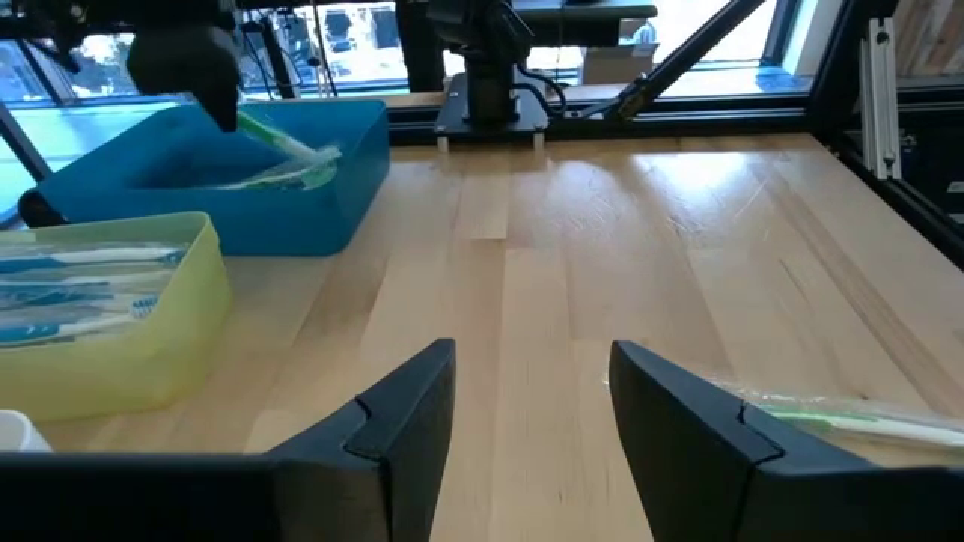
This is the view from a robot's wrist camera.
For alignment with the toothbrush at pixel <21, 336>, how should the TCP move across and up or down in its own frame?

Left: 27.4 cm / down: 7.0 cm

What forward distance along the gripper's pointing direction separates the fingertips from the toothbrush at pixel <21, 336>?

14.8 cm

